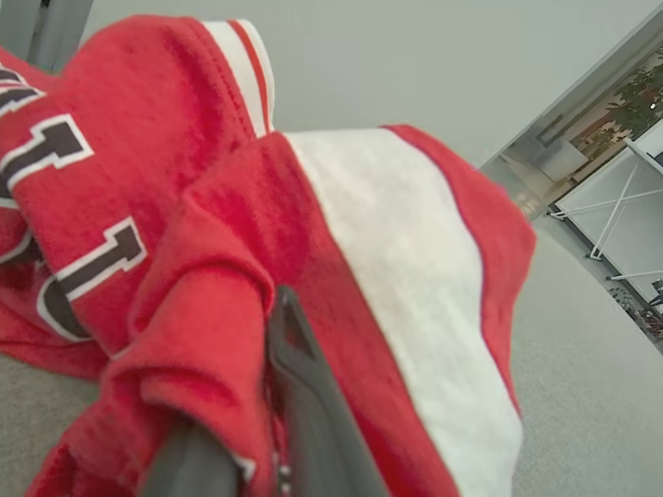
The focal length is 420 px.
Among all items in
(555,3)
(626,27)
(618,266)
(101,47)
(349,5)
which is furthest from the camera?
(618,266)

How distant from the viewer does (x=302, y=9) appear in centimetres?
48.8

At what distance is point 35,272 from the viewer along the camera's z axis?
0.368ft

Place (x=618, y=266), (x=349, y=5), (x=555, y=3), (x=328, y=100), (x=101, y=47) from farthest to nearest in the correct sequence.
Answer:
(x=618, y=266)
(x=555, y=3)
(x=328, y=100)
(x=349, y=5)
(x=101, y=47)

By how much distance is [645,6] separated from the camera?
2.699 feet

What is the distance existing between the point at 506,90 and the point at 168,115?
81.7 cm

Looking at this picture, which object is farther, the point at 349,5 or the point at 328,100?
the point at 328,100

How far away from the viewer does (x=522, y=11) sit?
672 millimetres

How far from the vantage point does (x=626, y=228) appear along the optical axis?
259.9cm

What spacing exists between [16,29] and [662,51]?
4029 millimetres

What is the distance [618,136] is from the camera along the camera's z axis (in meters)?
3.353

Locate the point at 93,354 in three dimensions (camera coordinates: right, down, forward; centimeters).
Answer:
(-7.2, 3.3, 11.6)

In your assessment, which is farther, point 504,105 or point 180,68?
point 504,105

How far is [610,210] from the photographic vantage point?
8.717 feet

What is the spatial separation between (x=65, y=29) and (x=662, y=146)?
2.982m

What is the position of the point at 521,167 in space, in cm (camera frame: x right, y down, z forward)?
(132.6, -57.5, 329.3)

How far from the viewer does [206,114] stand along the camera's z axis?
0.128m

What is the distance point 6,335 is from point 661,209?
301.9 centimetres

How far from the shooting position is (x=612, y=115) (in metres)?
3.379

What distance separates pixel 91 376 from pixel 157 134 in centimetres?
7.6

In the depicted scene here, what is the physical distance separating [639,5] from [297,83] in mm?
644

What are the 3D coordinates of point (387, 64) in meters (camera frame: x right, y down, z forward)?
(0.076, -0.260, 0.622)

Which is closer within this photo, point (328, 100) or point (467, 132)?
point (328, 100)
